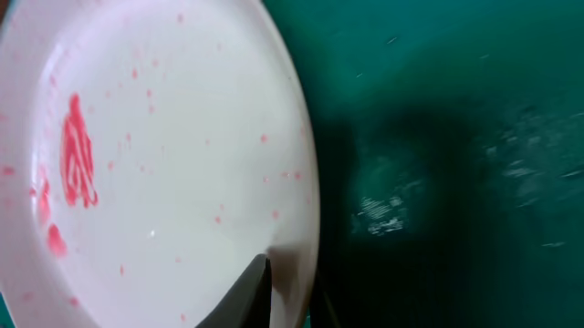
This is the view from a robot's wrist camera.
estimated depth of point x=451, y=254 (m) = 0.076
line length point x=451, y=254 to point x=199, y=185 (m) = 0.082
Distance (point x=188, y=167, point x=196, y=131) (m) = 0.014
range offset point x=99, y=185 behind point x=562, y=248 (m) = 0.069
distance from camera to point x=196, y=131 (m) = 0.107
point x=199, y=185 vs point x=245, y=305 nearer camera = point x=245, y=305
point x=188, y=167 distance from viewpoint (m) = 0.109
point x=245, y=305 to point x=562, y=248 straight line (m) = 0.072
